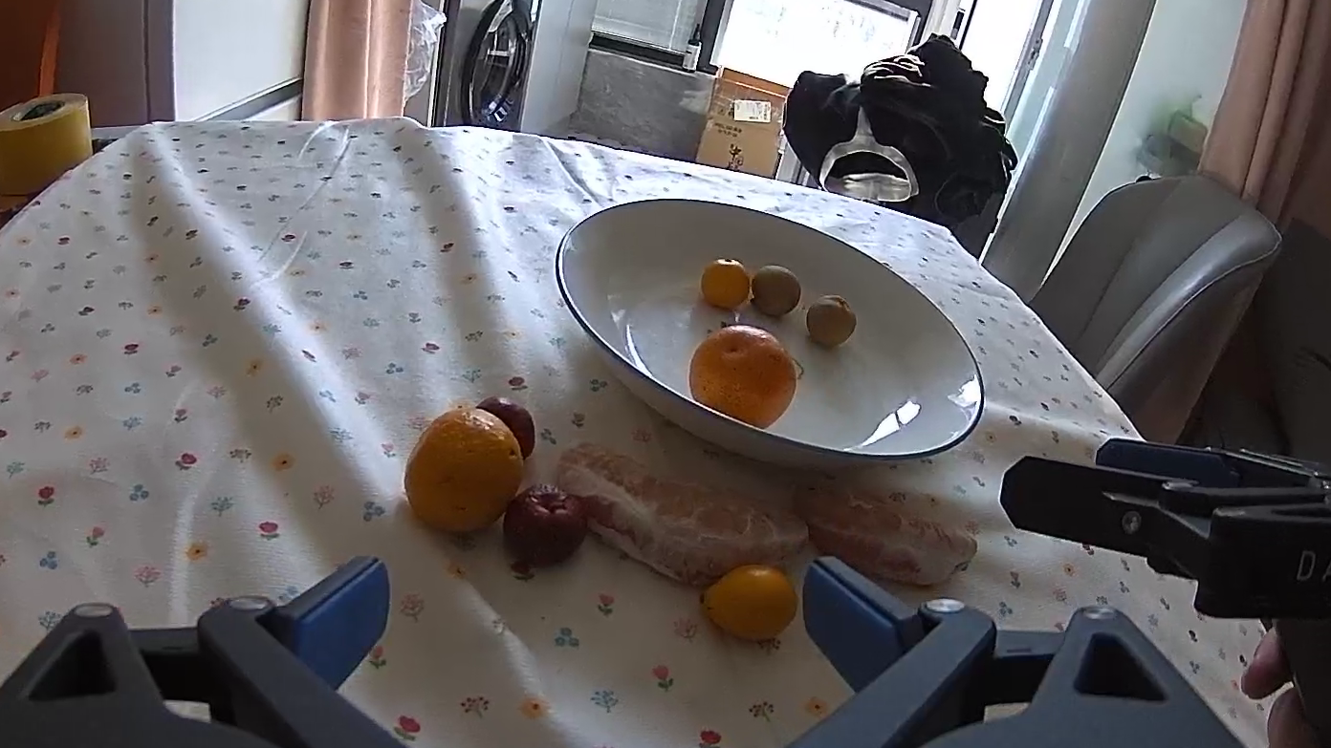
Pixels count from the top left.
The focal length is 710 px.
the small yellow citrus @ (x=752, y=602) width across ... 2.6 cm
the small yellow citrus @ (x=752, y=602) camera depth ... 20.9 cm
